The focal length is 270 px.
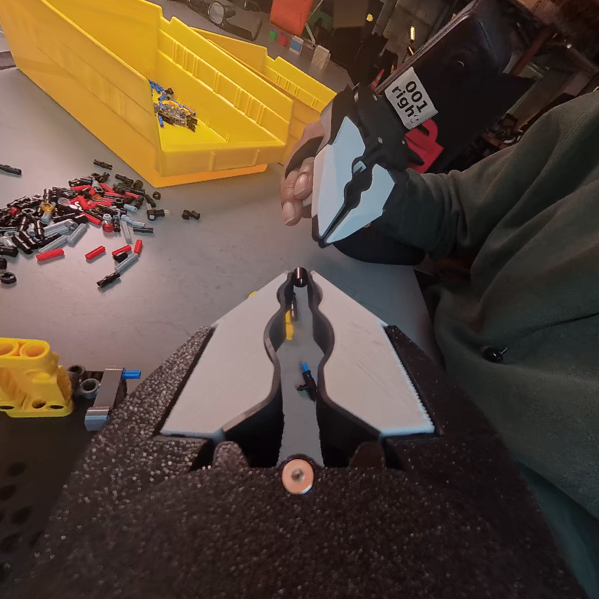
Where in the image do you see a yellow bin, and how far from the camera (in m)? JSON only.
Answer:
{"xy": [219, 160], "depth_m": 0.323}

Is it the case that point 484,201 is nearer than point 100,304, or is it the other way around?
point 100,304

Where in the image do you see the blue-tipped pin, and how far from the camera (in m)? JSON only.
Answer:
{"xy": [307, 382], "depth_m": 0.214}

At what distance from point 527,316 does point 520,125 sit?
19.462ft

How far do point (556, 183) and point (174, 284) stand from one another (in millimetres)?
397

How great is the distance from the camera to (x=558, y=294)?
0.222m

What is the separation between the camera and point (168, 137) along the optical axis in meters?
0.380

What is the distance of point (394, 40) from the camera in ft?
14.496

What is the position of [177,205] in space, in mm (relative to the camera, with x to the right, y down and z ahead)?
(-132, -101, 303)

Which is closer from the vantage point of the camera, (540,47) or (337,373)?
(337,373)

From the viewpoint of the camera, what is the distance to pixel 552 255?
0.245 m

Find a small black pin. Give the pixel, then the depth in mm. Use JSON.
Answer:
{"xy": [299, 277], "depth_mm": 140}

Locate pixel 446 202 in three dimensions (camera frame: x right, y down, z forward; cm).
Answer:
(20.7, -13.6, 38.4)

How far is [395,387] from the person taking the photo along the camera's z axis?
0.242ft

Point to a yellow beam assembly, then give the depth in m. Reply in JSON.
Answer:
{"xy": [21, 375], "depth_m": 0.104}

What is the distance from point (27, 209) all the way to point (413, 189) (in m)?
0.395

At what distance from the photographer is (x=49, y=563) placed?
0.147ft

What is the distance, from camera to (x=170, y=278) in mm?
236

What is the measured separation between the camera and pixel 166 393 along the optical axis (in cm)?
7.3

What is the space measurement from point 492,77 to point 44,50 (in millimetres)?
425

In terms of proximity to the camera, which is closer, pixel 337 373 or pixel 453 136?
pixel 337 373
